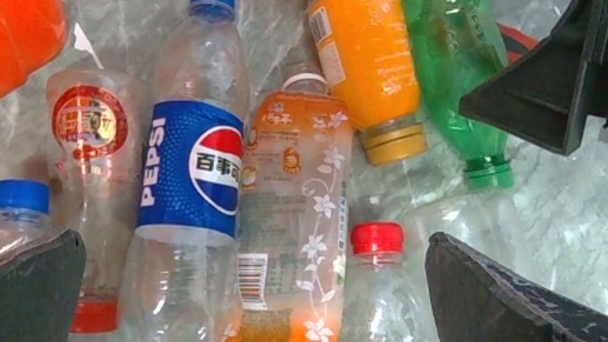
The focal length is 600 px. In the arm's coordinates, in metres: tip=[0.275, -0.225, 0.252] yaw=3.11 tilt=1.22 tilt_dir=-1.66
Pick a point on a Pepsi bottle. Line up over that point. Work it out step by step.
Pepsi bottle: pixel (178, 261)
Where the gripper would land: (206, 312)
Gap right in the picture ≈ -0.017 m
Gap up in the picture ≈ 0.025 m
Picture right, in the arm's axes = (cos(yaw), sin(yaw)) = (cos(3.11), sin(3.11)) = (-1.000, 0.032)
Picture up, in the arm's axes = (-sin(yaw), cos(yaw)) = (-0.032, -1.000)
Move = gap right × picture right + gap up × picture up = -0.017 × (-1.000, 0.032) + 0.025 × (-0.032, -1.000) = (0.016, -0.026) m
Goal = tip + move = (0.275, -0.225) + (0.016, -0.026) = (0.291, -0.251) m
Length of the move = √(0.016² + (-0.026)²) = 0.031 m
Lined up before the move (within 0.02 m)? 0.031 ≥ 0.02, so no
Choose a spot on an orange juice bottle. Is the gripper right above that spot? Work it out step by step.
Orange juice bottle: pixel (284, 298)
Where the gripper would land: (206, 312)
Gap right in the picture ≈ 0.043 m
Gap up in the picture ≈ 0.008 m
Picture right, in the arm's axes = (cos(yaw), sin(yaw)) = (cos(3.11), sin(3.11)) = (-1.000, 0.032)
Picture up, in the arm's axes = (-sin(yaw), cos(yaw)) = (-0.032, -1.000)
Move = gap right × picture right + gap up × picture up = 0.043 × (-1.000, 0.032) + 0.008 × (-0.032, -1.000) = (-0.043, -0.007) m
Goal = tip + move = (0.275, -0.225) + (-0.043, -0.007) = (0.232, -0.232) m
Length of the move = √((-0.043)² + (-0.007)²) = 0.044 m
Lined up (within 0.02 m)? 0.044 ≥ 0.02, so no
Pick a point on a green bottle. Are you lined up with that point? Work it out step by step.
Green bottle: pixel (459, 47)
Where the gripper would land: (206, 312)
Gap right in the picture ≈ 0.156 m
Gap up in the picture ≈ 0.174 m
Picture right, in the arm's axes = (cos(yaw), sin(yaw)) = (cos(3.11), sin(3.11)) = (-1.000, 0.032)
Picture up, in the arm's axes = (-sin(yaw), cos(yaw)) = (-0.032, -1.000)
Move = gap right × picture right + gap up × picture up = 0.156 × (-1.000, 0.032) + 0.174 × (-0.032, -1.000) = (-0.162, -0.169) m
Goal = tip + move = (0.275, -0.225) + (-0.162, -0.169) = (0.113, -0.394) m
Length of the move = √((-0.162)² + (-0.169)²) = 0.234 m
Lined up (within 0.02 m)? 0.234 ≥ 0.02, so no
